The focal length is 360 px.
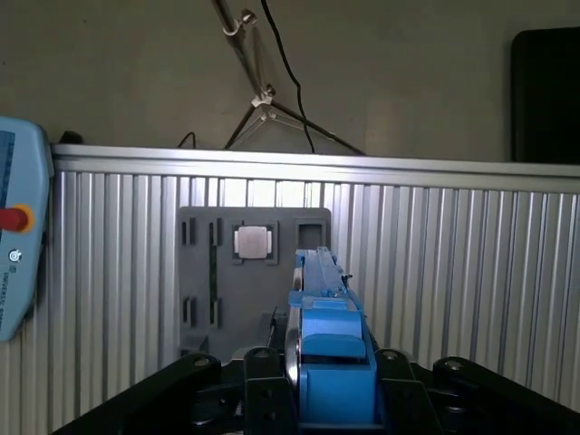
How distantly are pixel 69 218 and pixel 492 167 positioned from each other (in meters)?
0.585

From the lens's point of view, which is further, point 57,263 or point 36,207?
point 57,263

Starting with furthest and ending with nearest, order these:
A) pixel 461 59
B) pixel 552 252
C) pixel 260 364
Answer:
pixel 461 59
pixel 552 252
pixel 260 364

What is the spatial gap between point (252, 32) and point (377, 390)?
137.9 cm

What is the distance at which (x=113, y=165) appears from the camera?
48.6cm

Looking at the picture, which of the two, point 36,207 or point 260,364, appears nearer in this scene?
point 260,364

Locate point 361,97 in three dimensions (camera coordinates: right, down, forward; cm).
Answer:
(25.0, -44.0, 127.6)

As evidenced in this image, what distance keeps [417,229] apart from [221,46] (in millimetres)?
1099

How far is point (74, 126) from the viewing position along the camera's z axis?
129.8cm

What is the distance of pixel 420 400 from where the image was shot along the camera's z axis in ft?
0.262

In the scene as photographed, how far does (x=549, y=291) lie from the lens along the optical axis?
482 millimetres

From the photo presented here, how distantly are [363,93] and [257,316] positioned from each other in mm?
1030

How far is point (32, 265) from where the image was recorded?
45.7 cm

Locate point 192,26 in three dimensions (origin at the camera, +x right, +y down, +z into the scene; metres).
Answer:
(-0.357, -0.695, 1.268)

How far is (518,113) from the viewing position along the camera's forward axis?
1210mm

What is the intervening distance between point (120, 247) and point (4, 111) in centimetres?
123.4

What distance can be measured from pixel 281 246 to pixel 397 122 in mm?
972

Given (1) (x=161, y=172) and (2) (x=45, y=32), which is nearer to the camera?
(1) (x=161, y=172)

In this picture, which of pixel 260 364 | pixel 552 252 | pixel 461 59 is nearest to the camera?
pixel 260 364

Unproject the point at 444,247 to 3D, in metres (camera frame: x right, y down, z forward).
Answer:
(0.208, 0.038, 0.481)

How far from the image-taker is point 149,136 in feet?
4.233

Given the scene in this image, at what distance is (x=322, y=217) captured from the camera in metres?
0.476

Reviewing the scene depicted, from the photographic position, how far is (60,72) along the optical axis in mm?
1291
